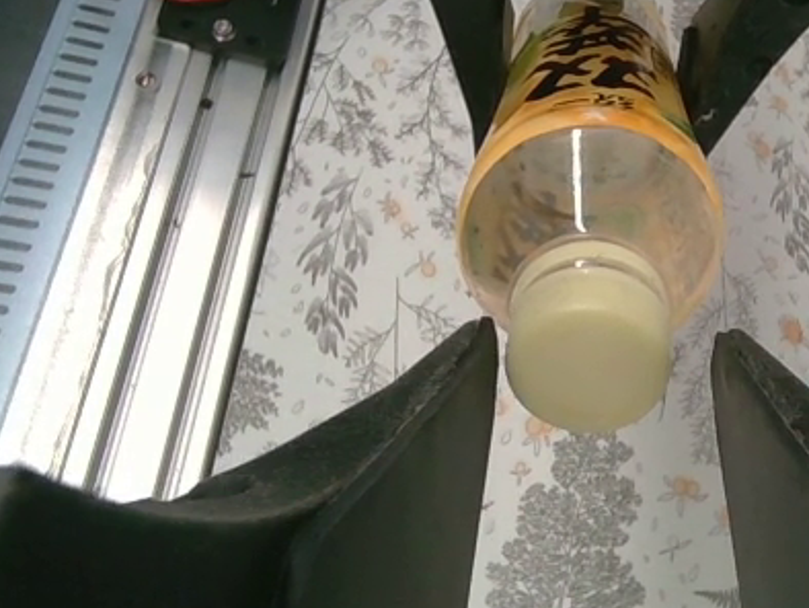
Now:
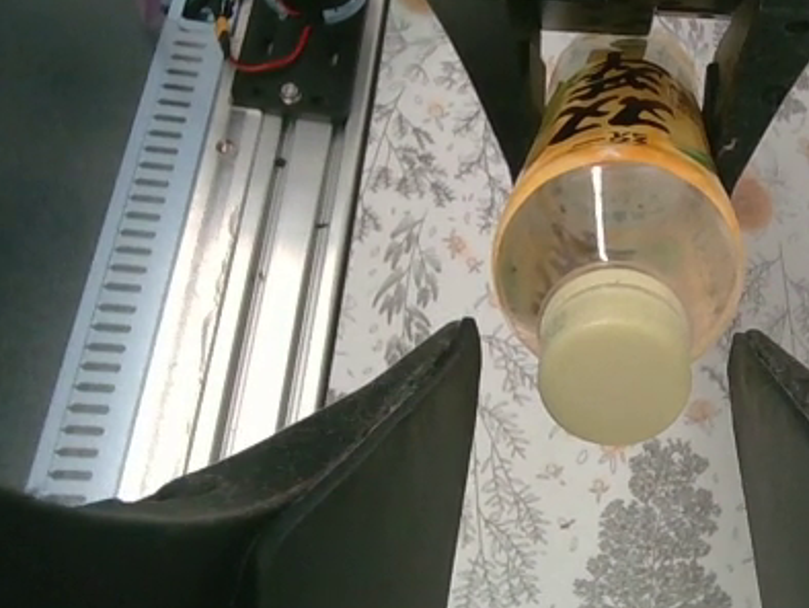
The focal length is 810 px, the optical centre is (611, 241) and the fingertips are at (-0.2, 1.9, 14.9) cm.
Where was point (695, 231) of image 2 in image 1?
[676, 207]
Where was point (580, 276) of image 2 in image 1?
[557, 247]
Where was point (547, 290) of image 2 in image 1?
[513, 256]
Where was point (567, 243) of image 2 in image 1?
[527, 204]
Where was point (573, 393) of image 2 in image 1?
[545, 374]
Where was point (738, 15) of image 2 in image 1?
out of view
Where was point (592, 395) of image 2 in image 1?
[565, 378]
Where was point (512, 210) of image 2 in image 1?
[485, 168]
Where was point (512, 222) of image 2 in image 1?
[482, 181]
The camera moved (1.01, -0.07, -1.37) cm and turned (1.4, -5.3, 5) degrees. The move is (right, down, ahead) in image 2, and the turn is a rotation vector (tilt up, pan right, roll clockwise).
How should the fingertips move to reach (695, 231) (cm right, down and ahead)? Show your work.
In image 1: (676, 207)
Lens distortion: small
Corrected for the turn = (676, 207) rotated by (-1.4, 5.3, -5) degrees = (750, 218)
Shift in x = 750 − 695 = 55 px
Pixels from centre = 750 − 611 = 139 px
Depth = (focal length × move right − pixels from centre × move ahead) ÷ shift = (810 × 1.01 − 139 × (-1.37)) ÷ 55 = (818.1 − (-190.43)) ÷ 55 = 1008.53 ÷ 55 = 18.3 cm
Right of the camera = (x − centre x) × depth ÷ focal length = (695 − 611) × 18.3 ÷ 810 = 1.9 cm
Down from the camera = (y − centre y) × depth ÷ focal length = (231 − 241) × 18.3 ÷ 810 = -0.2 cm
From the fingertips = (right, down, depth) − fingertips = (1.9, -0.2, 18.3) − (-0.2, 1.9, 14.9) = (2.1, -2.1, 3.4) cm
Is that point where the fingertips would close? no
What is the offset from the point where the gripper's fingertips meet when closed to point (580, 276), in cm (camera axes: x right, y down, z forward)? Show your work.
In image 1: (557, 247)
Lens distortion: small
Corrected for the turn = (557, 247) rotated by (-1.4, 5.3, -5) degrees = (634, 268)
Shift in x = 634 − 580 = 54 px
Pixels from centre = 634 − 611 = 23 px
Depth = (focal length × move right − pixels from centre × move ahead) ÷ shift = (810 × 1.01 − 23 × (-1.37)) ÷ 54 = (818.1 − (-31.51)) ÷ 54 = 849.61 ÷ 54 = 15.7 cm
Right of the camera = (x − centre x) × depth ÷ focal length = (580 − 611) × 15.7 ÷ 810 = -0.6 cm
Down from the camera = (y − centre y) × depth ÷ focal length = (276 − 241) × 15.7 ÷ 810 = 0.7 cm
From the fingertips = (right, down, depth) − fingertips = (-0.6, 0.7, 15.7) − (-0.2, 1.9, 14.9) = (-0.4, -1.2, 0.8) cm
Is that point where the fingertips would close? maybe
